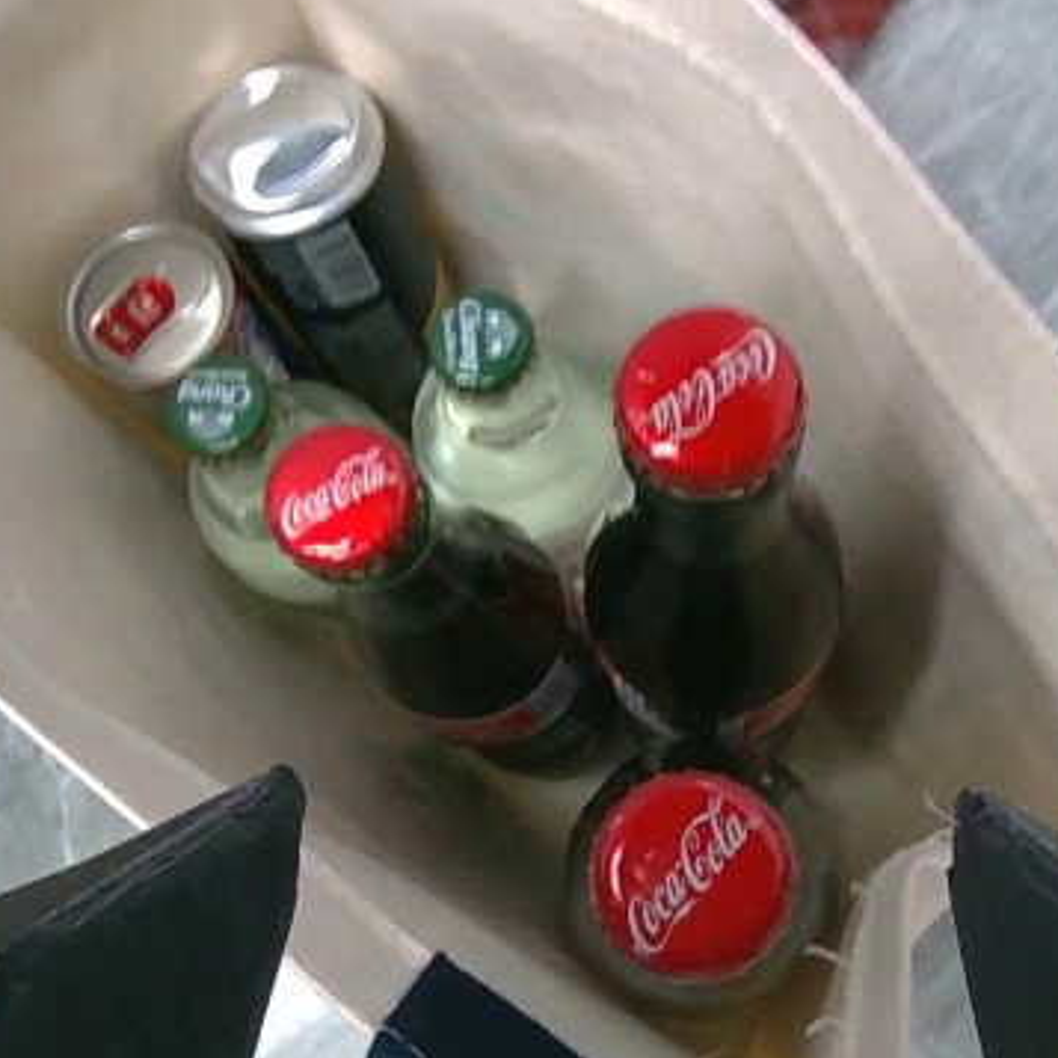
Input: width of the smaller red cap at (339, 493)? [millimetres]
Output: 27 mm
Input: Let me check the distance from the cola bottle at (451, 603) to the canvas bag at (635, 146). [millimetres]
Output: 116 mm
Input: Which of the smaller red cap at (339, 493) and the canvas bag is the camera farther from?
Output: The canvas bag
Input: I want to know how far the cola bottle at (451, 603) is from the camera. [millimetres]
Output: 249 mm
